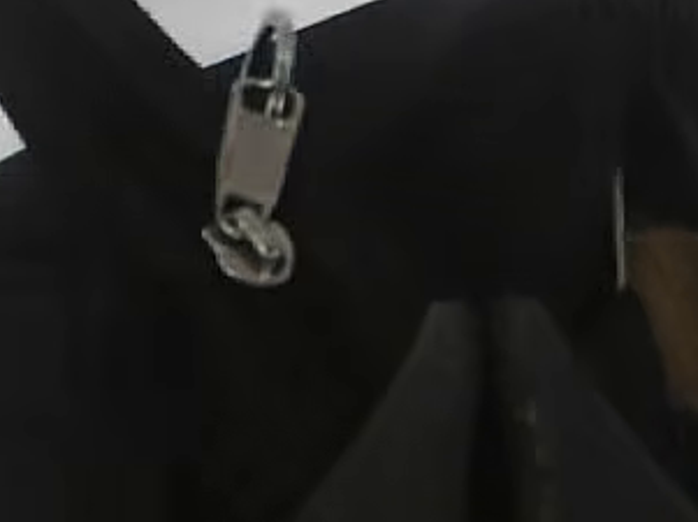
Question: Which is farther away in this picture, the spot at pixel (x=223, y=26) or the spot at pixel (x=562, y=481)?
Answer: The spot at pixel (x=223, y=26)

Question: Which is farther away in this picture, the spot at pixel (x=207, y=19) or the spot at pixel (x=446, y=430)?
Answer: The spot at pixel (x=207, y=19)

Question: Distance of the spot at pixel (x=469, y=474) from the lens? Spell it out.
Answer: Four inches

